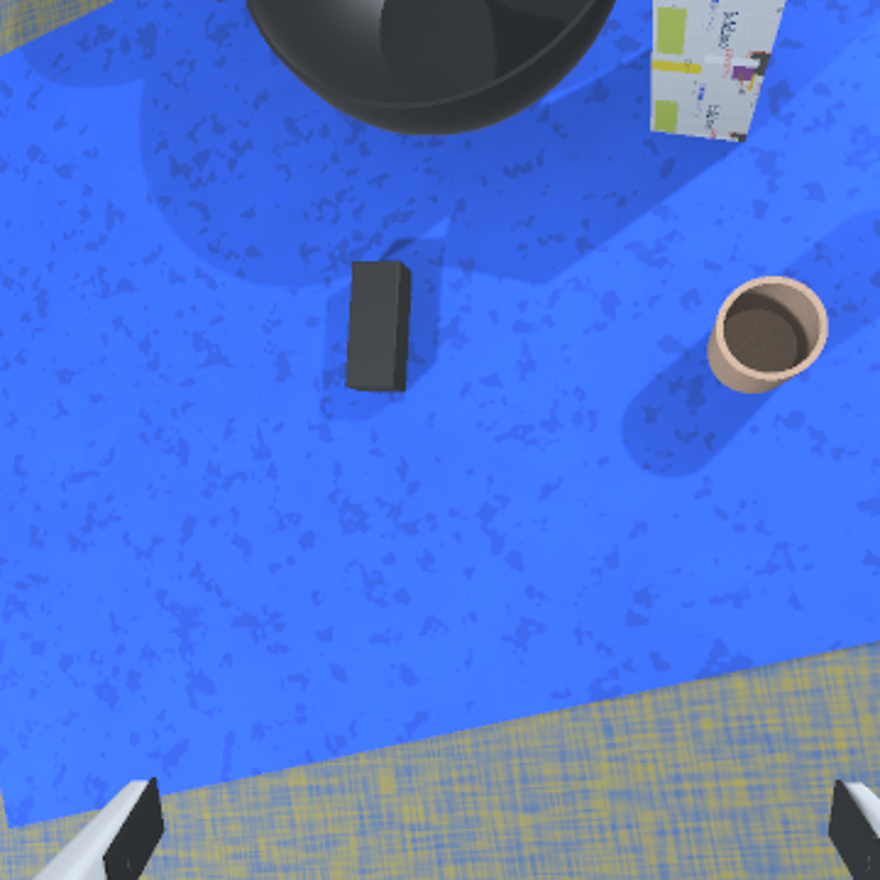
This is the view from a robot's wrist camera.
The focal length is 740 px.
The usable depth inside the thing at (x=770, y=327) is 37 millimeters.
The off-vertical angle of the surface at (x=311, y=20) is 30 deg.
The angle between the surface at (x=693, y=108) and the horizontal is 90 deg.
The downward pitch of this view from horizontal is 74 deg.
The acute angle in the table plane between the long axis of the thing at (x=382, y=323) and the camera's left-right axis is 87 deg.
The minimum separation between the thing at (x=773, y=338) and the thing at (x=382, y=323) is 127 millimeters.
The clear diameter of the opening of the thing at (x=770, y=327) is 31 millimeters.
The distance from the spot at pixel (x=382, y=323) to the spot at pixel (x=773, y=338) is 158 millimeters.
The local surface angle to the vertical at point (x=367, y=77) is 45 deg.
